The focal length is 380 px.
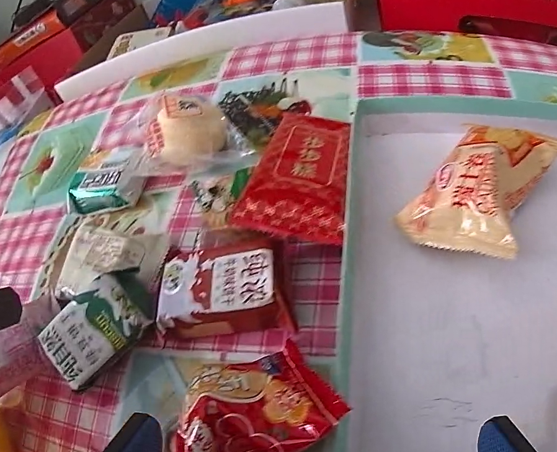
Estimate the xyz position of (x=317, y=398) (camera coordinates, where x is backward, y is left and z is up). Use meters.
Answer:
(-0.122, -0.013, -0.060)

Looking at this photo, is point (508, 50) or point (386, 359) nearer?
point (386, 359)

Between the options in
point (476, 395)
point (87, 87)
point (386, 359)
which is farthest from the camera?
point (87, 87)

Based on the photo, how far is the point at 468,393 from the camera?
0.141 meters

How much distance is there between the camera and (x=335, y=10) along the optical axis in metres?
0.358

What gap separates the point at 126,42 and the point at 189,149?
426mm

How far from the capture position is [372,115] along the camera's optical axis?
0.808 ft

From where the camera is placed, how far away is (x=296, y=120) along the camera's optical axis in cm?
25.5

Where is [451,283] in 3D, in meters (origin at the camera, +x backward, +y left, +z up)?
(-0.175, -0.086, -0.027)

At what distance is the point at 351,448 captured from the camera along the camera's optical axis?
0.141 metres

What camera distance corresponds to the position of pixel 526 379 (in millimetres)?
136

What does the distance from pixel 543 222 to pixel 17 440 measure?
36.5 centimetres

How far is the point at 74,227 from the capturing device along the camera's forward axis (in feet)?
0.950

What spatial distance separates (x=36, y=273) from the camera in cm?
27.2

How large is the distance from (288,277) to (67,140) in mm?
319

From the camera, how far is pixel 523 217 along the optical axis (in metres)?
0.187

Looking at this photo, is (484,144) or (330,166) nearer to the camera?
(484,144)

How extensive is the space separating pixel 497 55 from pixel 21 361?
433 mm

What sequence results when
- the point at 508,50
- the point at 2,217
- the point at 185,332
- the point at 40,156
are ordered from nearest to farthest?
the point at 185,332 < the point at 508,50 < the point at 2,217 < the point at 40,156

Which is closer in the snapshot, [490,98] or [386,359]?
[386,359]

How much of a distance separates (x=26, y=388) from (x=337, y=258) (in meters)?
0.230

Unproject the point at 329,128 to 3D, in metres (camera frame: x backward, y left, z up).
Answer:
(-0.249, -0.032, 0.066)

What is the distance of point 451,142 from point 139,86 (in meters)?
0.319
